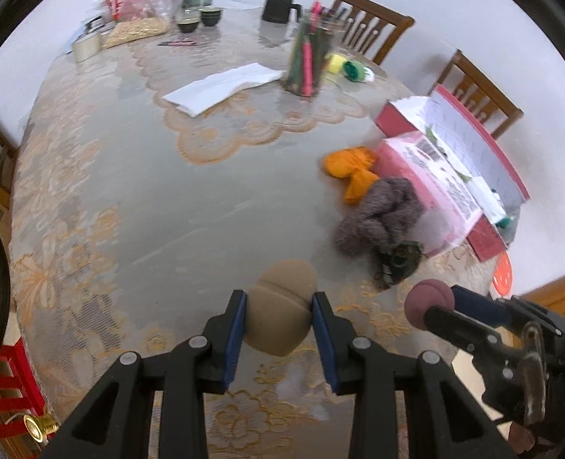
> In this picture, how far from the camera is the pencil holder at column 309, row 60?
0.263 m.
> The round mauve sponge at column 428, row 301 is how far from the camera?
0.125 m.
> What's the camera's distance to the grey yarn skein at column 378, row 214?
0.170 m.
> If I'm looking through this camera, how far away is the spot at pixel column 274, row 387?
0.152 m.
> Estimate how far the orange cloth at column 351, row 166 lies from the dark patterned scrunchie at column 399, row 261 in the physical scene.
0.108 m.
